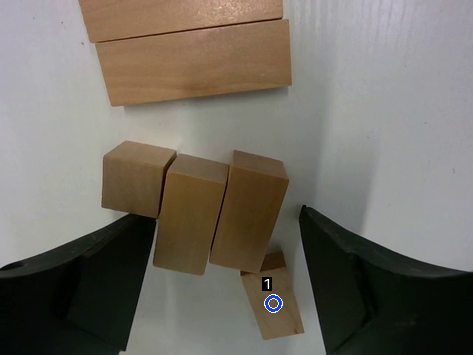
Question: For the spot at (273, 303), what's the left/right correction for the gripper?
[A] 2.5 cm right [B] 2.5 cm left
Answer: A

